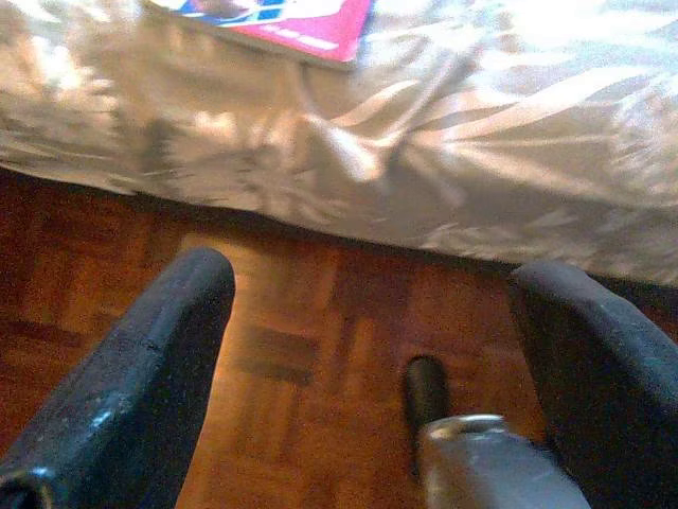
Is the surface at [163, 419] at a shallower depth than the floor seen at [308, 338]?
Yes
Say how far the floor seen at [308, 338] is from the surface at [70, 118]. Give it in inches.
~18 in
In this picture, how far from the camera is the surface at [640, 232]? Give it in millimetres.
~350 mm
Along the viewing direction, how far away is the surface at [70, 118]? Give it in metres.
~0.33 m
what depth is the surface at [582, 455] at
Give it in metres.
~0.08 m
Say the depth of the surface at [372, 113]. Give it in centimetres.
~29 cm
